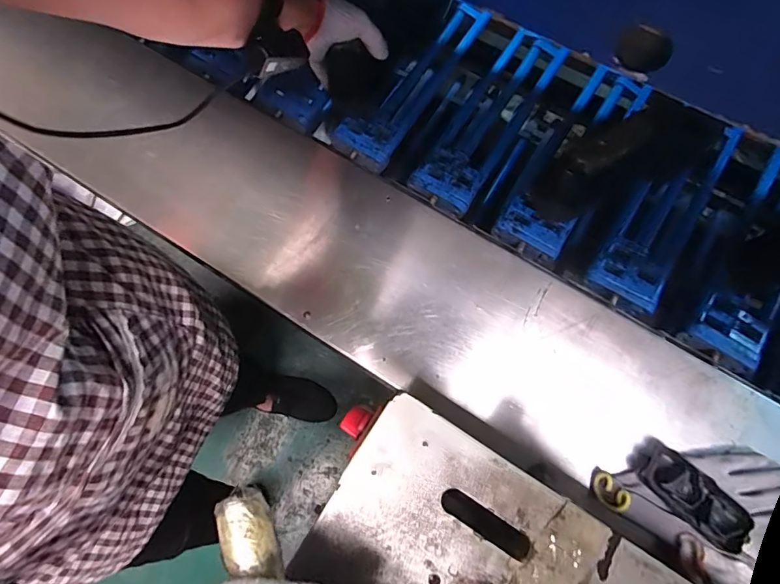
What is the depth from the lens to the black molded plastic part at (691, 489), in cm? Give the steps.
Edge pixels: (633, 450), (748, 540)
Actual size across the line of sight ≈ 15.9 cm
Size in pixels = √((748 - 633)² + (540 - 450)²) = 146 px
Focal length ≈ 450 px
Distance = focal length · actual size / size in pixels = 450 · 15.9 / 146 = 49.0 cm
